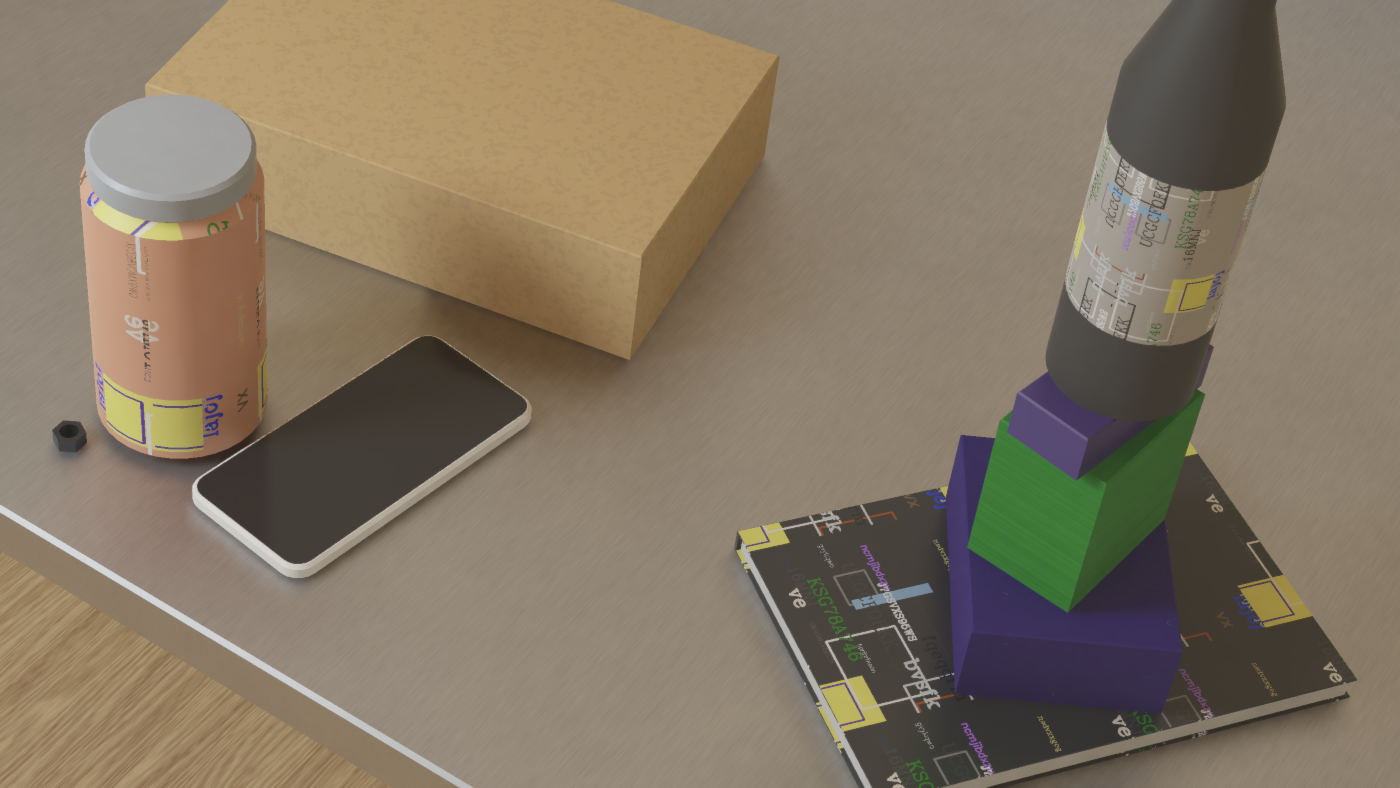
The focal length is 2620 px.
**What depth does the camera see the box at (493, 144) at? (in cm) Just the number.**
122.9

**Work out how far pixel (797, 326) is from the camera's viewpoint. (in cm) Just the number.**
125.6

**Which object lies further away from the lens, pixel (935, 128) or the jar at (176, 275)?**
pixel (935, 128)

**How much distance lies between the box at (493, 144) and pixel (235, 54), point to point? (in cm) Just the number.**
13.8

**Which is the far one, pixel (662, 65) or pixel (1158, 327)?**
pixel (662, 65)

**What depth does the camera see the nut at (66, 431) at? (in cm) Just the number.**
115.2

**Looking at this photo, what's the depth of the phone at (360, 455)? (in cm) Just the number.**
115.2

